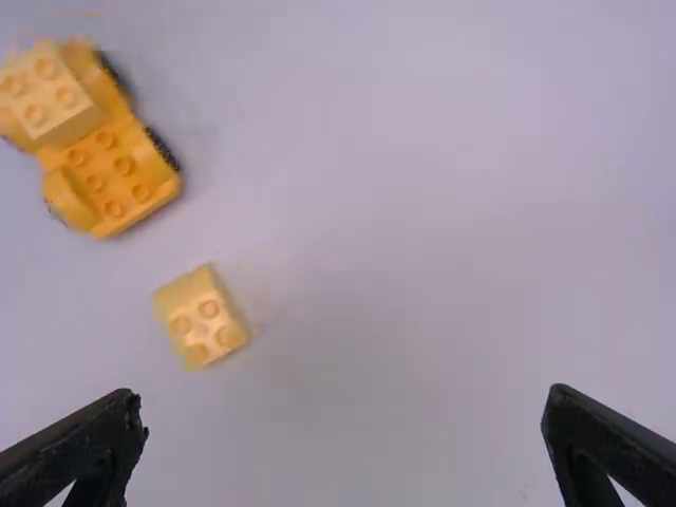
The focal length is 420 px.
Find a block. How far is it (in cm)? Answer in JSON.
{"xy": [205, 326], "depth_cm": 20.2}
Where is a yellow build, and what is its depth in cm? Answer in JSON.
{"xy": [67, 113], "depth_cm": 18.7}
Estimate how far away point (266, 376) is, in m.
0.226
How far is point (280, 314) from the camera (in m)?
0.228
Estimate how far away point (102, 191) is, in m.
0.203
